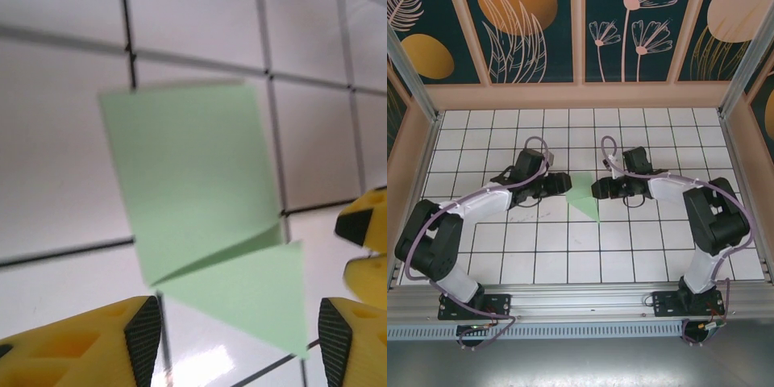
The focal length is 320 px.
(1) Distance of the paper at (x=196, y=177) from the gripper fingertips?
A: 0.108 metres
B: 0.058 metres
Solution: A
